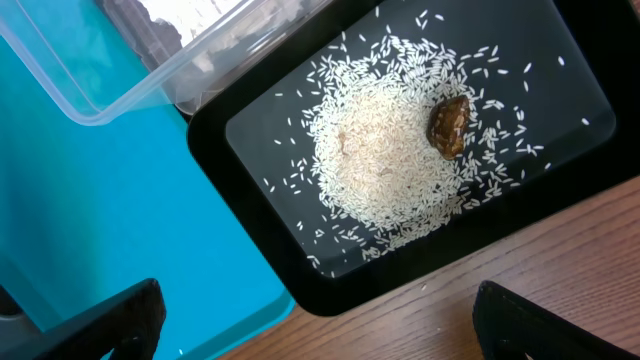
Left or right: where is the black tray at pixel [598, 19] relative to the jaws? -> Should be right.
